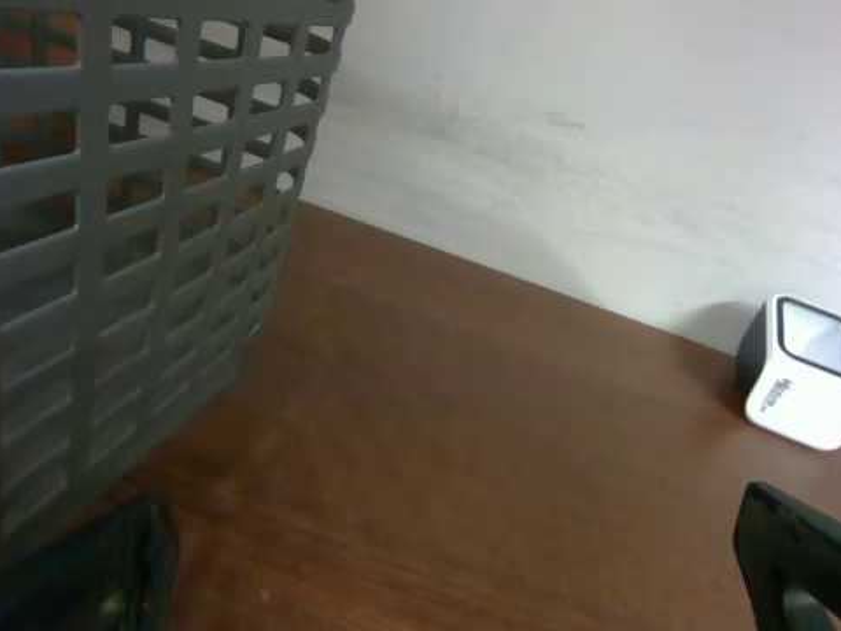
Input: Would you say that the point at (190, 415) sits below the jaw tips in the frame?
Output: no
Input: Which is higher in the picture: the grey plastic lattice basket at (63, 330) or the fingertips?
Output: the grey plastic lattice basket at (63, 330)
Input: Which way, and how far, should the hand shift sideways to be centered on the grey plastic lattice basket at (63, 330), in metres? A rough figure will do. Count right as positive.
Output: -0.13
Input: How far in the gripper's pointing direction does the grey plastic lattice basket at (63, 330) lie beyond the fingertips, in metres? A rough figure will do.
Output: 0.09
